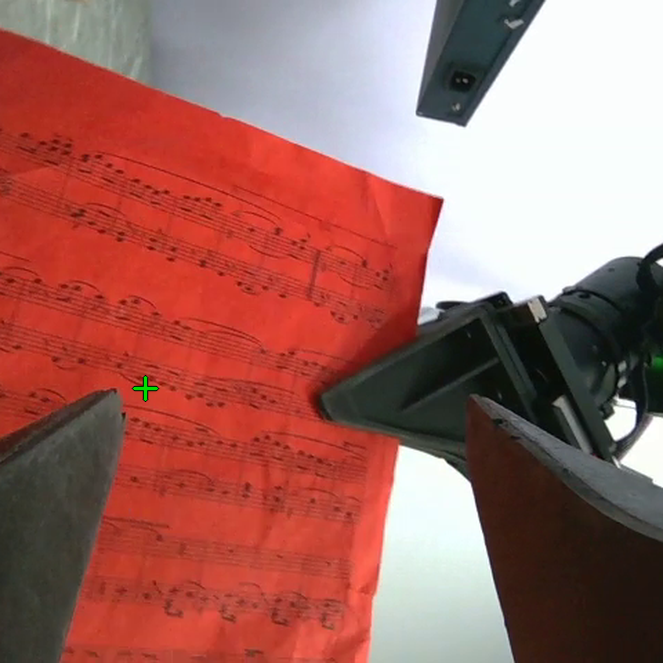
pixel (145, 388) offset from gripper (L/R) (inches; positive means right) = -2
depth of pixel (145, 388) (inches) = 9
